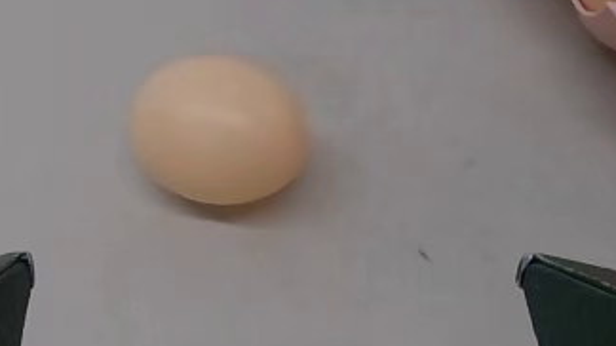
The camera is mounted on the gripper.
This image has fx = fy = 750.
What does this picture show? A slightly blurry light brown egg lies on a plain grey surface, with part of a pink object in the top right corner.
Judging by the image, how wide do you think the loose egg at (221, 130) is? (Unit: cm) The loose egg at (221, 130): about 4.6 cm.
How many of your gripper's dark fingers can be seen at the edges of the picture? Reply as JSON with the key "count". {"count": 2}
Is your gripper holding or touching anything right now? No, your gripper isn't visibly holding or touching any object.
